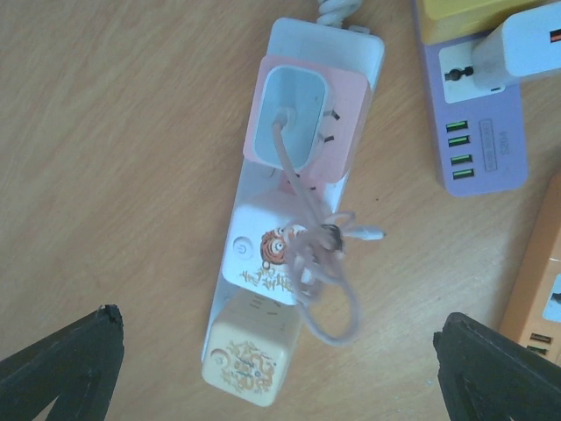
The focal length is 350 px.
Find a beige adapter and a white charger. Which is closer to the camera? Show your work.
Beige adapter: pixel (254, 333), depth ~ 22.7 cm
White charger: pixel (521, 52), depth ~ 15.9 cm
Depths: 15.9 < 22.7
Closer to the camera: white charger
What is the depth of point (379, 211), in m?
0.274
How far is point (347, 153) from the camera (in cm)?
18.5
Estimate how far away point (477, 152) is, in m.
0.218
